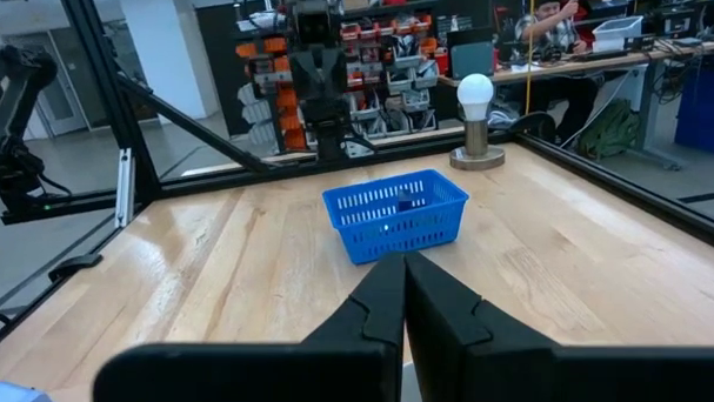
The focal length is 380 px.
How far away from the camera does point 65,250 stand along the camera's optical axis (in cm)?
255.1

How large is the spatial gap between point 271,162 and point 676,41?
294.2cm

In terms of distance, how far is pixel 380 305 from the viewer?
0.070m

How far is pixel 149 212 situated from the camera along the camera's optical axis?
2.258ft

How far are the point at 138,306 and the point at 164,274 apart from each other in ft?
0.202

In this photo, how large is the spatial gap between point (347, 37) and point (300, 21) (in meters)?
1.834

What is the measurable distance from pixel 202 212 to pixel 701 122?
132.85 inches

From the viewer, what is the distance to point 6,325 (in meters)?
0.422

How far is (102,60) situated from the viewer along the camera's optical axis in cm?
64.4

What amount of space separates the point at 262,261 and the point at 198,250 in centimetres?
11.5

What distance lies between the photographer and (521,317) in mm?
320

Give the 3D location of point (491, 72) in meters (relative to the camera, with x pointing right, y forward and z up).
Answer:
(0.792, 2.205, 0.760)

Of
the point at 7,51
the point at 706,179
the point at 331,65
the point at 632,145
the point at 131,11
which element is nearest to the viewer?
the point at 331,65

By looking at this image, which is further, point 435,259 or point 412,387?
point 435,259

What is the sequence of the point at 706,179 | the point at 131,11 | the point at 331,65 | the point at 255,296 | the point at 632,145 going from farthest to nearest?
1. the point at 131,11
2. the point at 632,145
3. the point at 706,179
4. the point at 331,65
5. the point at 255,296

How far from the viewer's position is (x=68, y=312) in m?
0.431

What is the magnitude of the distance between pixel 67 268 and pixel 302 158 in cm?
42.5

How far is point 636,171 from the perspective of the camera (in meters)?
2.470

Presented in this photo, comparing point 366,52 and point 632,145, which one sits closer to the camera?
point 366,52

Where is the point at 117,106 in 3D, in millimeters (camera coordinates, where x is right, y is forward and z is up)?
(-426, 672, 168)

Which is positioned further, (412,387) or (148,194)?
(148,194)

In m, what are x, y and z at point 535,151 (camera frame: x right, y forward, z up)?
(0.333, 0.694, 0.093)

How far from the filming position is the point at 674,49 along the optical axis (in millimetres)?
2235
